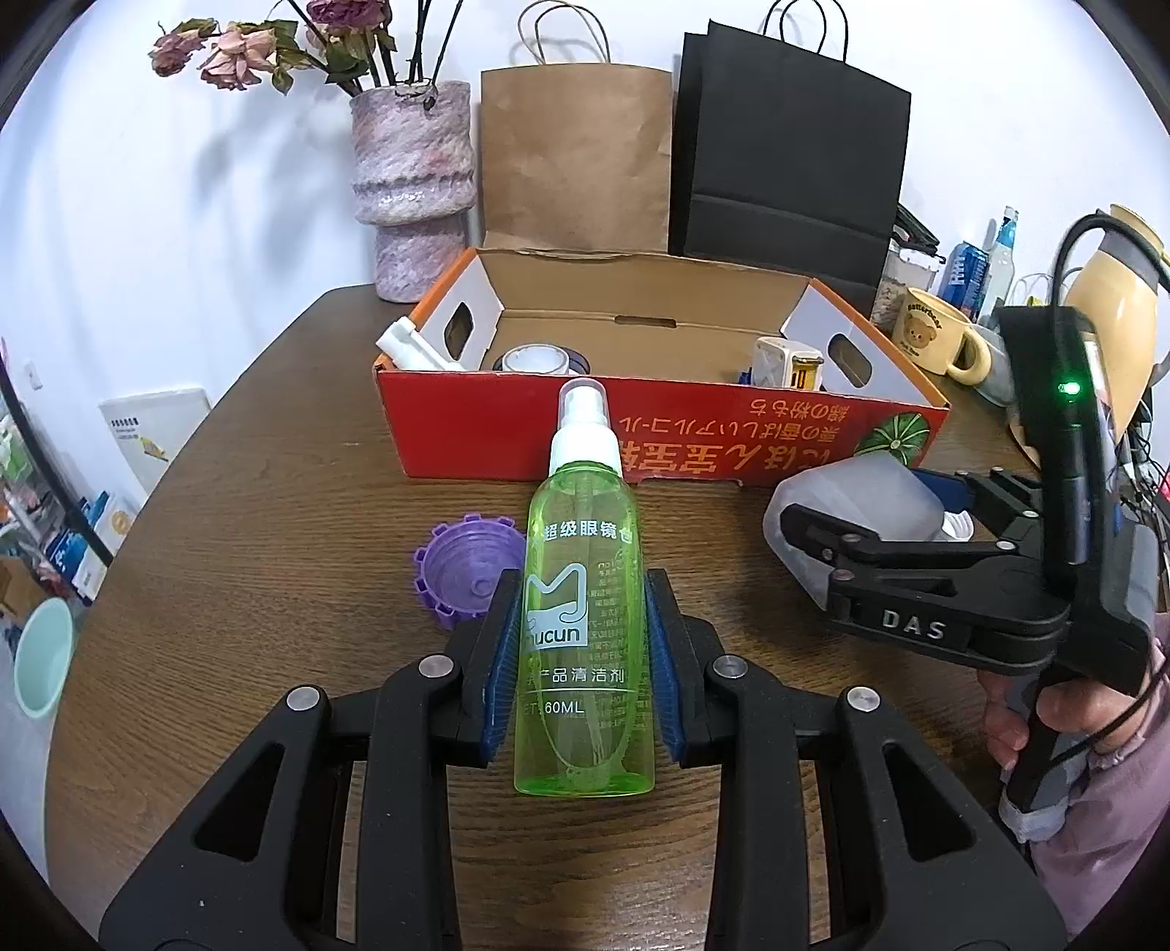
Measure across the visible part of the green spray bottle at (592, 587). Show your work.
Actual span ≈ 2.8 cm
Opposite edges: (524, 587), (643, 587)
Span in pixels = 643 - 524 = 119 px
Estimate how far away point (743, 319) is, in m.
0.401
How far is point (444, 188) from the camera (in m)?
0.359
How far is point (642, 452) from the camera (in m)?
0.225
